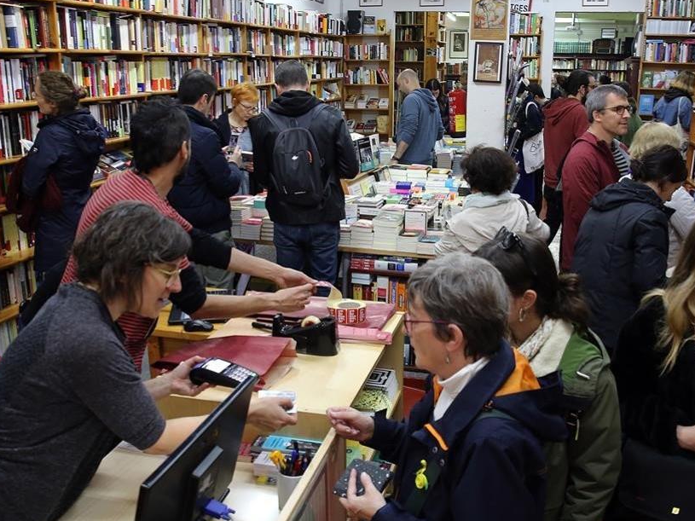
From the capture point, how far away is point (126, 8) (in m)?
5.77

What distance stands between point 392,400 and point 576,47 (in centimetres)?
1516

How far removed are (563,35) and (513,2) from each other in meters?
7.75

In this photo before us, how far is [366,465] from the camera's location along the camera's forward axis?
5.36 feet

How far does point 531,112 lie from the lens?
6.70 m

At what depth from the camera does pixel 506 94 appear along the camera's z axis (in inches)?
294

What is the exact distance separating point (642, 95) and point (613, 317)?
29.2ft

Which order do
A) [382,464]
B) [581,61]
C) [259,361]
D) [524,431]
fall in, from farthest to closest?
1. [581,61]
2. [259,361]
3. [382,464]
4. [524,431]

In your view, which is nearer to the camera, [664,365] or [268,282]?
[664,365]

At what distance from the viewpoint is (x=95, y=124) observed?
4.22 meters

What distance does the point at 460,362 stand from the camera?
1431 mm

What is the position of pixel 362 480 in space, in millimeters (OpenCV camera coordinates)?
(35, 494, 1533)

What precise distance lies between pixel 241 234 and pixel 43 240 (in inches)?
47.5

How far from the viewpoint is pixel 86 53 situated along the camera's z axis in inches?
212

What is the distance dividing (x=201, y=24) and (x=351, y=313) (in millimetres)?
5426

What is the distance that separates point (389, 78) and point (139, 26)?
20.9ft

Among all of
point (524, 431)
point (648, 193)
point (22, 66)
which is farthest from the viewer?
point (22, 66)

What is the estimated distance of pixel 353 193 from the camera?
5.02m

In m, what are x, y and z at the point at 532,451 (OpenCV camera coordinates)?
(0.36, 0.37, 1.31)

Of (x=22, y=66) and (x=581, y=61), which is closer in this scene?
(x=22, y=66)

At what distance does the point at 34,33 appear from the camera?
186 inches

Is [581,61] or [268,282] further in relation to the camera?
[581,61]

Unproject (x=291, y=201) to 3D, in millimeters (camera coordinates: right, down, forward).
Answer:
(-332, -348, 4096)
